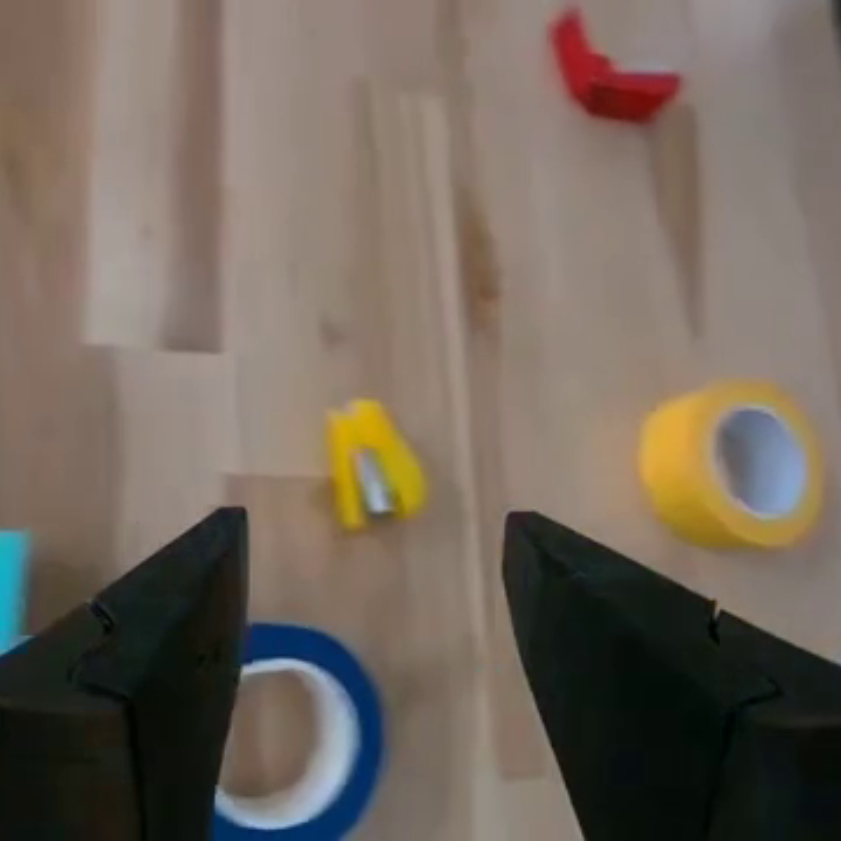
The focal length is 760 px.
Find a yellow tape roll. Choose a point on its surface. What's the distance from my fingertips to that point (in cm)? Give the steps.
Where the fingertips would meet: at (384, 559), depth: about 11.0 cm
Yellow tape roll: at (732, 470), depth: about 28.8 cm
Forward = object depth - fingertip depth = 28.8 - 11.0 = 17.8 cm
Right of the fingertips: about 15.0 cm
Down from the fingertips: about -0.2 cm
Distance = sqrt(forward^2 + right^2 + down^2) = sqrt(17.8^2 + 15.0^2 + (-0.2)^2) = 23.3 cm
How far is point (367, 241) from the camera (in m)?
0.274
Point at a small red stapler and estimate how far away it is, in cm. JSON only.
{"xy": [617, 96], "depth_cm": 31.2}
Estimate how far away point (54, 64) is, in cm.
25.4
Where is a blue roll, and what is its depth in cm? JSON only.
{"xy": [304, 732], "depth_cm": 22.6}
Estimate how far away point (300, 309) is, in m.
0.259
